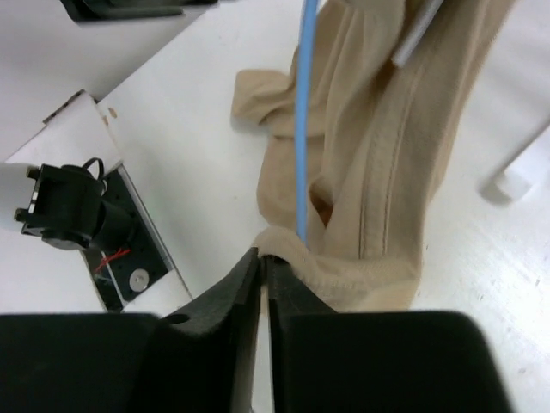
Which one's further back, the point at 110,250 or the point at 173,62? the point at 173,62
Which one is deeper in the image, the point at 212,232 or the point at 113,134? the point at 113,134
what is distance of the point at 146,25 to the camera 580 mm
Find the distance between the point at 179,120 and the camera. 529 mm
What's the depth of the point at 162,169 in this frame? 509 mm
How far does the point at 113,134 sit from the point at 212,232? 274 mm
